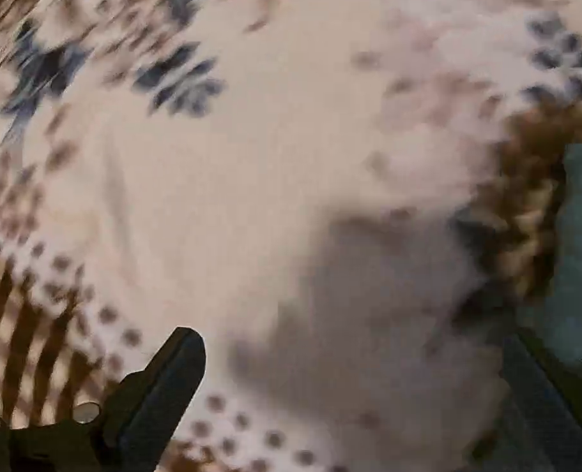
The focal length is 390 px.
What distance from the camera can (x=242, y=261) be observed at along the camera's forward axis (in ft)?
0.64

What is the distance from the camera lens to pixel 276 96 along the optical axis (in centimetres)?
21.1

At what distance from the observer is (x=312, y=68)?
0.699 feet

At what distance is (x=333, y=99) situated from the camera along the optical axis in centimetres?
20.7

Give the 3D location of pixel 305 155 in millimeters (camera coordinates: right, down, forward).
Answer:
(7, -42, 202)

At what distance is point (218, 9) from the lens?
231mm

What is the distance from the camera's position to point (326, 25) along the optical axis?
219mm

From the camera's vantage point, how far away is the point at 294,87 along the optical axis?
21.1cm

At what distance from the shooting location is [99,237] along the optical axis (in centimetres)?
20.7

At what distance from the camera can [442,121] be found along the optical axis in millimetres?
198
